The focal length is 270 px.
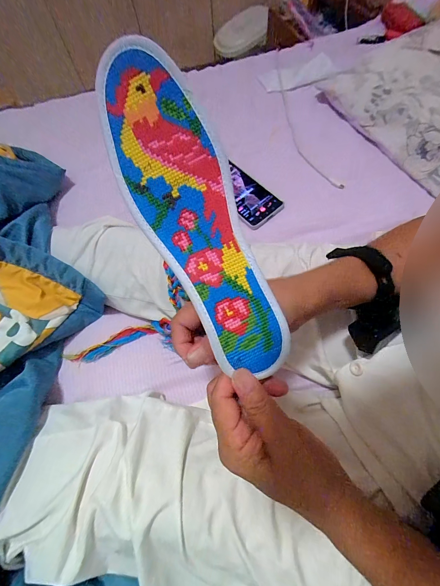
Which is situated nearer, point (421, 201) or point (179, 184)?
point (179, 184)

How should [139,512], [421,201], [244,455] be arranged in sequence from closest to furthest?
[244,455] → [139,512] → [421,201]

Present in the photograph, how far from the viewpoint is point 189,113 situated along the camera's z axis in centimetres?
18.5

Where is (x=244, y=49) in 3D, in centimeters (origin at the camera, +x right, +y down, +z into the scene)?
(13.2, -133.3, 150.0)

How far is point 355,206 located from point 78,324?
1.671 feet

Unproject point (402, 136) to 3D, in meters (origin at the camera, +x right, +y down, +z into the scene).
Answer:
(0.334, -0.286, 0.501)

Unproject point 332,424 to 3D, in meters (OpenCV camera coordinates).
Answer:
(0.125, 0.147, 0.305)

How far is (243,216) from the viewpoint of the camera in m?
0.479

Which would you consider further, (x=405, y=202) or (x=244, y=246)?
(x=405, y=202)

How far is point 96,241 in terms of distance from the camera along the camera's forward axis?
393 millimetres

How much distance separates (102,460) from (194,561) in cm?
12.4

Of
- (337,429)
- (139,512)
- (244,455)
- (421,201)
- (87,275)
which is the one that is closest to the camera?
(244,455)

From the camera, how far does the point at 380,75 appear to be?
52.5 cm

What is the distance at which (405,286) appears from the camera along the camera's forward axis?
0.860ft

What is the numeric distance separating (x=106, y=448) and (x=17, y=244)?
0.286 meters

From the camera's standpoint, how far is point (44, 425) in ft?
1.041

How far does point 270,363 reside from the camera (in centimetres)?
21.0

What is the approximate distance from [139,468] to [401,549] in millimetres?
212

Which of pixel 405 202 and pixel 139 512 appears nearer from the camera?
pixel 139 512

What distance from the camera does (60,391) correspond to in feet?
1.187

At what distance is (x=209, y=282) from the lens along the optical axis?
199mm

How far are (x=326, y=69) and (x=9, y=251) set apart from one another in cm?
81.9

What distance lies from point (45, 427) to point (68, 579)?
140 millimetres
